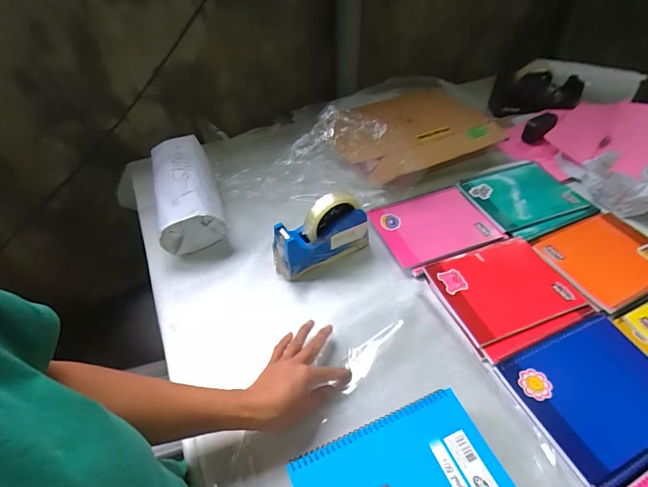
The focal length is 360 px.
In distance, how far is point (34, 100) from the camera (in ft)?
2.538

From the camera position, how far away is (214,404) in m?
0.389

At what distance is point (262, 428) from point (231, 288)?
251 millimetres

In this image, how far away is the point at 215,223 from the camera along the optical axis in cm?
60.7

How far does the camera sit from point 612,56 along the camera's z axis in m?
1.215

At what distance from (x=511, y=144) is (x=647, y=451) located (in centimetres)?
65.6

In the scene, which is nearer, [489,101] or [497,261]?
[497,261]

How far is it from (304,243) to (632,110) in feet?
2.869

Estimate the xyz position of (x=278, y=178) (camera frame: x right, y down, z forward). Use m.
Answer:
(-0.090, -0.128, 0.715)

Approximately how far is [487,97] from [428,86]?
0.189m

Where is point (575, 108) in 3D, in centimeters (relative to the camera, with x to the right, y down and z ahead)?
(63.5, -33.9, 91.5)

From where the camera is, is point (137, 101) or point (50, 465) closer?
point (50, 465)

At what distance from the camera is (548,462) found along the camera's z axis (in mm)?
412

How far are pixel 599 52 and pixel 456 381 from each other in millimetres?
1301

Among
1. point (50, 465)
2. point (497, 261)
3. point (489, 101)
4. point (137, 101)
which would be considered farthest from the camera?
point (489, 101)

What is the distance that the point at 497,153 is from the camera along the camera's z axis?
33.97 inches

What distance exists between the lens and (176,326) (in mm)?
546

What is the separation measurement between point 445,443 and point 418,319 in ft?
0.614

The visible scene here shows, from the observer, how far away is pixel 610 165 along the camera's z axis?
66.1 cm

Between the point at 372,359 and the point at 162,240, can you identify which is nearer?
the point at 372,359

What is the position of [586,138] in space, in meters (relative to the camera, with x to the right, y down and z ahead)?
(0.600, -0.240, 0.829)

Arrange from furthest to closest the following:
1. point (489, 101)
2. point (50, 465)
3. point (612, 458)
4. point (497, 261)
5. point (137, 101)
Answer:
point (489, 101) > point (137, 101) > point (497, 261) > point (612, 458) > point (50, 465)

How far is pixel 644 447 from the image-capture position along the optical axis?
41.3 centimetres
